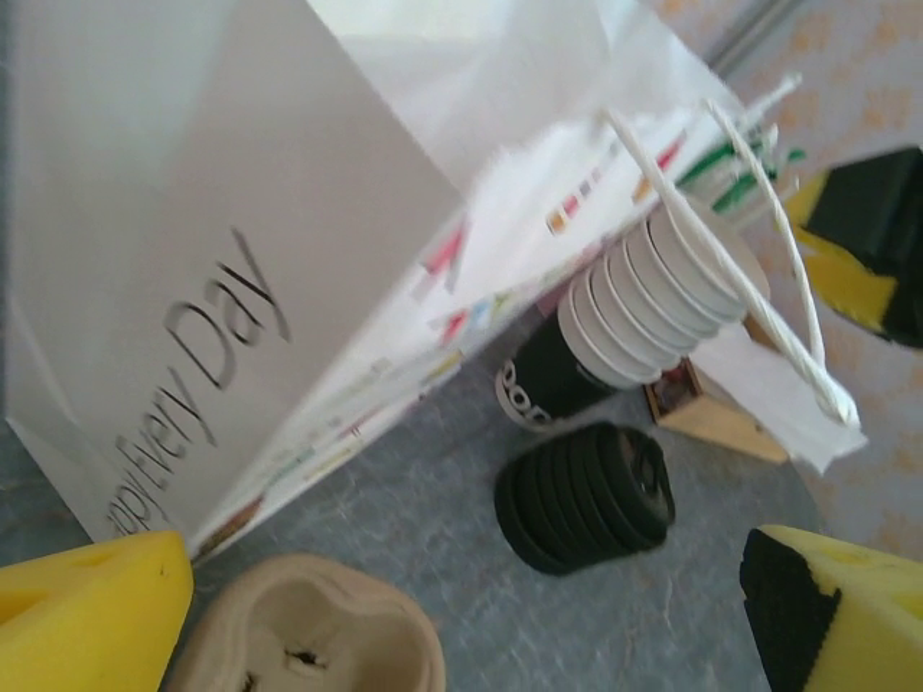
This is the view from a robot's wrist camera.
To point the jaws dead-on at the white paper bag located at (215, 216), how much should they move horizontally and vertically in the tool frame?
4.7 cm to the left, 4.8 cm up
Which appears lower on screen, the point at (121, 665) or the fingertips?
the point at (121, 665)
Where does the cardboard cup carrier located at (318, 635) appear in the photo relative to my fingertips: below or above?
below
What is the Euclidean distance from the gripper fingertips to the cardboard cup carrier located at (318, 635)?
19.6 cm
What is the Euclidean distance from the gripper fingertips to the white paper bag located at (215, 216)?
7.7 cm
